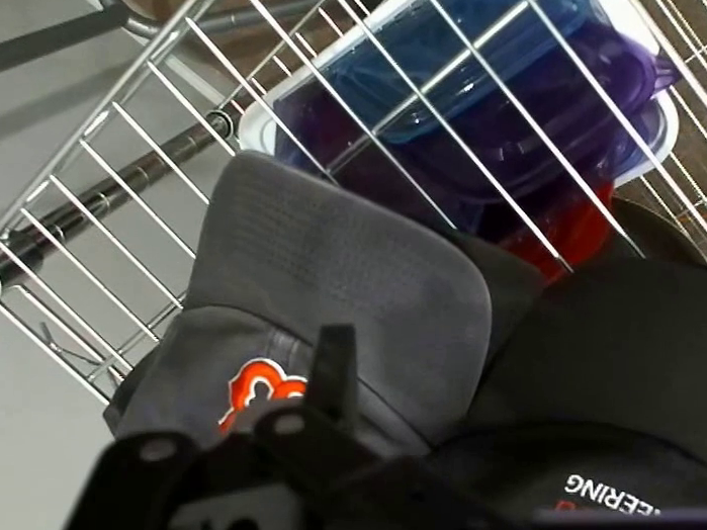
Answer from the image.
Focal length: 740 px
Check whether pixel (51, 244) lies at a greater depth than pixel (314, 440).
yes
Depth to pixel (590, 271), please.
about 12.8 inches
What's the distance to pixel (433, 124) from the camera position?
about 18.1 inches
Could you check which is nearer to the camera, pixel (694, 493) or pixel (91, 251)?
pixel (694, 493)
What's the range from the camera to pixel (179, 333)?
about 13.8 inches
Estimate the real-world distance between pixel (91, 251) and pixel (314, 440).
about 34.9 inches
